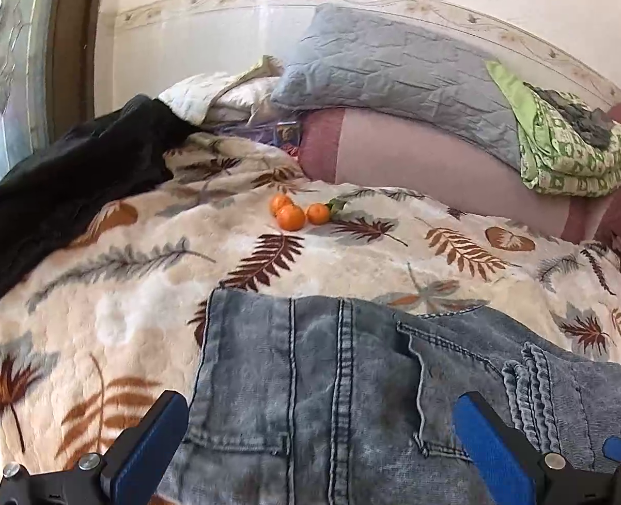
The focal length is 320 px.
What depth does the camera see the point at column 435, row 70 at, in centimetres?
~62.1cm.
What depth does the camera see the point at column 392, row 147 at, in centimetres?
~68.4cm.
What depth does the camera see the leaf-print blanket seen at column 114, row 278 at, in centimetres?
~29.8cm.
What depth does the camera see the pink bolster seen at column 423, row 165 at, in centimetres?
~68.0cm.
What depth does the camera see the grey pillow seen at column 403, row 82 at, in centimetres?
~61.8cm.
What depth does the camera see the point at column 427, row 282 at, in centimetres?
~37.1cm.
